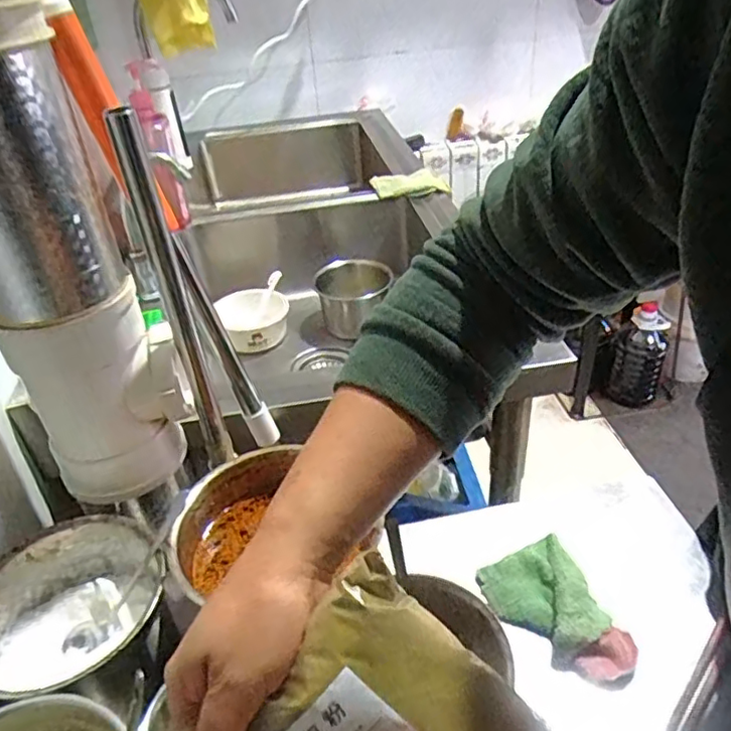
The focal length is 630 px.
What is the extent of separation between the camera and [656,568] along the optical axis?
68.22 inches

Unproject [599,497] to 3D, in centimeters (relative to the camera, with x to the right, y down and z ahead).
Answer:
(67.7, 38.3, 181.6)

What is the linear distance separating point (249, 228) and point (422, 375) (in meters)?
0.867

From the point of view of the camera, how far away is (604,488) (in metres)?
1.807

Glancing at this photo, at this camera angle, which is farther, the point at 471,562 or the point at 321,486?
the point at 471,562

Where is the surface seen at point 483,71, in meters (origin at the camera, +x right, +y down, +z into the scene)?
(0.327, -0.811, 1.735)

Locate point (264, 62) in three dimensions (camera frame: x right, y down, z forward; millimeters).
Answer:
(-252, -754, 1563)

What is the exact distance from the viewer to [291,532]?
0.339 m

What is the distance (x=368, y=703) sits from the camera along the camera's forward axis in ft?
0.975

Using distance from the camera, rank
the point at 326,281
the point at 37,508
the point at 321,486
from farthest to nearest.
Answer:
the point at 326,281
the point at 37,508
the point at 321,486

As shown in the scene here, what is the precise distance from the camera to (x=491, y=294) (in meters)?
0.384

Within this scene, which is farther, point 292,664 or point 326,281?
point 326,281

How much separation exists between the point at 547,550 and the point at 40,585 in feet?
1.526

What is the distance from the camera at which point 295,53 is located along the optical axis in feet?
5.385

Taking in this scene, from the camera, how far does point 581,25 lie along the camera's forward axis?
1.687 m

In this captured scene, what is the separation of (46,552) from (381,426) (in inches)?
14.23

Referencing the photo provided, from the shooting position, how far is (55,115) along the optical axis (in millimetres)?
423

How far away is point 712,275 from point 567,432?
65.77 inches

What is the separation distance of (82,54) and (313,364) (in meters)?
0.645

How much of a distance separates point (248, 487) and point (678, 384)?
5.651 ft

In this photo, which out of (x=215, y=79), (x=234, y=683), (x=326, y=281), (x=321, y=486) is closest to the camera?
(x=234, y=683)

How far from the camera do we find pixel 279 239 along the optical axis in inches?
48.62

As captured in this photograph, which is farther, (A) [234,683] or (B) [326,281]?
(B) [326,281]
